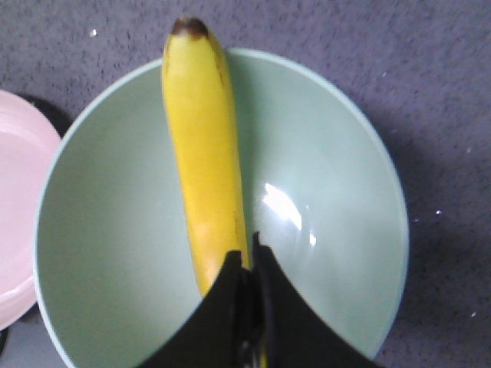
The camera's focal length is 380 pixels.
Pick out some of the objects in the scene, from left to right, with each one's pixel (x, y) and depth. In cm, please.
1. pink bowl: [29, 142]; 32.3 cm
2. light green bowl: [114, 274]; 24.7 cm

